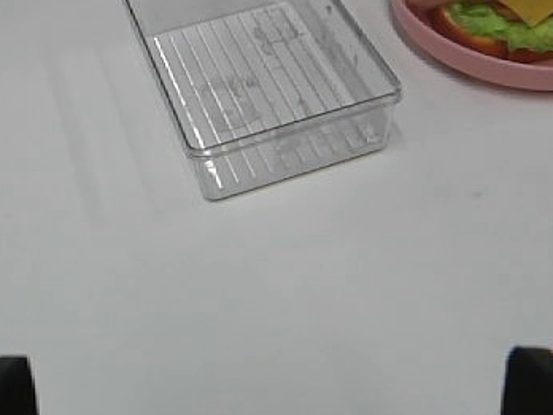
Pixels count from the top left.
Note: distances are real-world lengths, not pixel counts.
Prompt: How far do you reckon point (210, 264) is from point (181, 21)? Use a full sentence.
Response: The 3D distance between point (210, 264) and point (181, 21) comes to 22.5 centimetres.

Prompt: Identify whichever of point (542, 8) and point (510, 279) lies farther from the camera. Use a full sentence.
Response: Between point (542, 8) and point (510, 279), the one lying at greater depth is point (542, 8).

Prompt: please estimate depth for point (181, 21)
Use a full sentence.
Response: Point (181, 21) appears at a camera distance of 58.5 centimetres.

